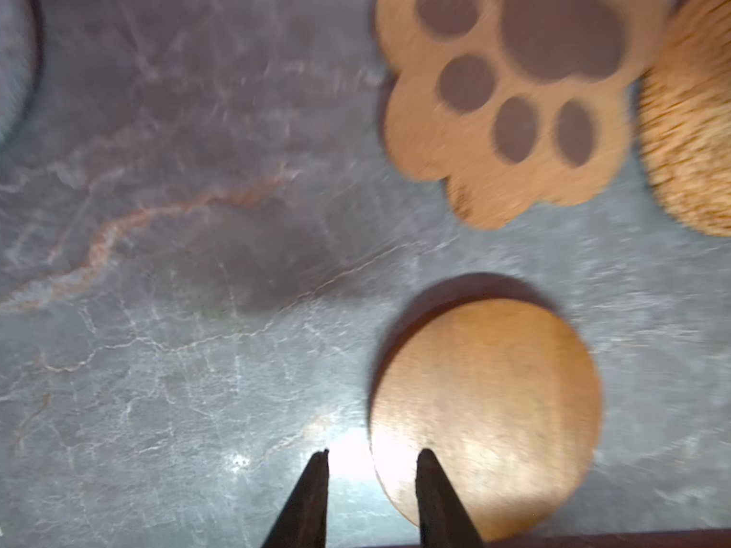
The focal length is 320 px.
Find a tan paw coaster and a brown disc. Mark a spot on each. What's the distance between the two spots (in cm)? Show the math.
Tan paw coaster: at (508, 120), depth ≈ 13.2 cm
Brown disc: at (489, 385), depth ≈ 14.5 cm
Gap in the image plane ≈ 10.5 cm
Depth gap = 14.5 − 13.2 = 1.3 cm
Straight-line distance = √(gap in the image plane² + depth gap²) = √(10.5² + 1.3²) = 10.6 cm
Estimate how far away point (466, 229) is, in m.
0.14
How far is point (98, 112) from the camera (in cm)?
12.2
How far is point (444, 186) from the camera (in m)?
0.14
